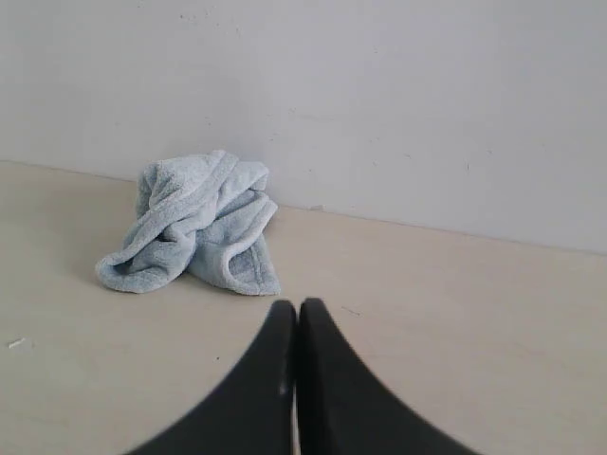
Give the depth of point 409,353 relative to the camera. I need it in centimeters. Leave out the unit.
43.3
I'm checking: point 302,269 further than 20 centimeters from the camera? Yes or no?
Yes
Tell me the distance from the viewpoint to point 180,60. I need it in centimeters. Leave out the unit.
68.4
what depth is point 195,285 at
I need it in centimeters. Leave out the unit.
52.2
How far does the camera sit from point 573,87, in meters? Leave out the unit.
0.551
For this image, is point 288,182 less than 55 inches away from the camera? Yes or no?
Yes
